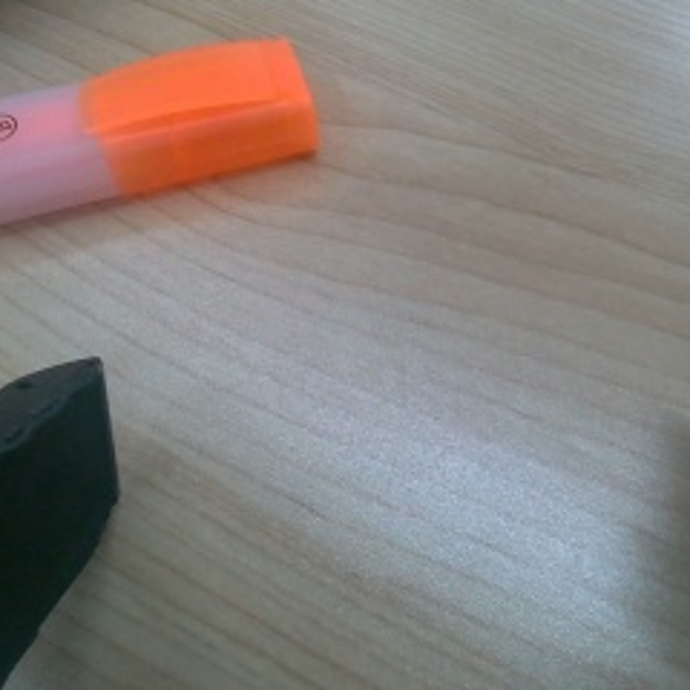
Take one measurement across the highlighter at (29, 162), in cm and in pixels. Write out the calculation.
Actual size ≈ 2.3 cm
Edge pixels: (14, 97), (41, 215)
Size in the image = √((41 − 14)² + (215 − 97)²) = 121 px
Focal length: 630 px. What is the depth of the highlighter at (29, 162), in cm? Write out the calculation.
Depth = focal length × actual size / size in the image = 630 × 2.3 / 121 = 12.0 cm
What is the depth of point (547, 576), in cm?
9.2
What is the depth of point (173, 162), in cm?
11.6
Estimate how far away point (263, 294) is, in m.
0.113
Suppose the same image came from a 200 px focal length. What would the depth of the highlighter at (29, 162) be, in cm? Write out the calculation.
Depth = focal length × actual size / size in the image = 200 × 2.3 / 121 = 3.8 cm
